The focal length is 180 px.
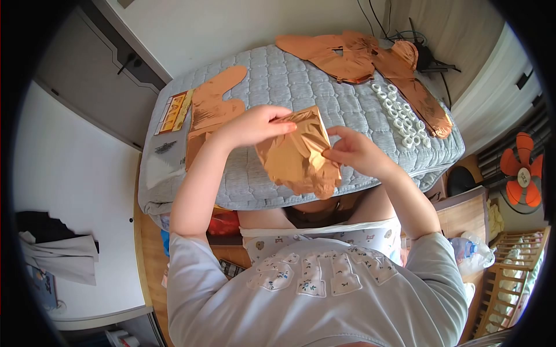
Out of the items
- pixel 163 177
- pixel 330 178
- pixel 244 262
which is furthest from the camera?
pixel 244 262

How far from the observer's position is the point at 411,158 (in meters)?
0.380

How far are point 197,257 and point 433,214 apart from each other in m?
0.481

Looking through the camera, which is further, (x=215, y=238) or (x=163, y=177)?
(x=215, y=238)

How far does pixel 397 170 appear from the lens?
269mm

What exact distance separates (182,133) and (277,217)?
44.3 centimetres

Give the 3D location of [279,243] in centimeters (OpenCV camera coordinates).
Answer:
(-1.9, 21.2, 56.8)

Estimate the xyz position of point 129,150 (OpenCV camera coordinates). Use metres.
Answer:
(-1.821, -0.356, 1.469)

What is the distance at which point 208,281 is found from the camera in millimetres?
236

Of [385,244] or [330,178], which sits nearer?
[330,178]

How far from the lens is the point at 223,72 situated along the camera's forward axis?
0.556 metres

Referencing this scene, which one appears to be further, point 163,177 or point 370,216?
point 370,216

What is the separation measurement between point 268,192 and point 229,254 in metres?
0.446

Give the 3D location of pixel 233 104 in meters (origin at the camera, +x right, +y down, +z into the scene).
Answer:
(-0.157, -0.235, 0.499)

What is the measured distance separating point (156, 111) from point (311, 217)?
101.7 cm

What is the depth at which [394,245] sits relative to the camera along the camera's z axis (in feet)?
1.883

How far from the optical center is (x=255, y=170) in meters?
0.440

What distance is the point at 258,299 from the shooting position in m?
0.217

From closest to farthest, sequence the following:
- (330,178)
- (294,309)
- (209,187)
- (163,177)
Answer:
1. (294,309)
2. (209,187)
3. (330,178)
4. (163,177)

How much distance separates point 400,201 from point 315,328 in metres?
0.268

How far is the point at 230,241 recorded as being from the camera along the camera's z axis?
2.397 ft

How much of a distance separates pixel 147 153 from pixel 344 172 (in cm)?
67.8

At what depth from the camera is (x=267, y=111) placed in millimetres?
288
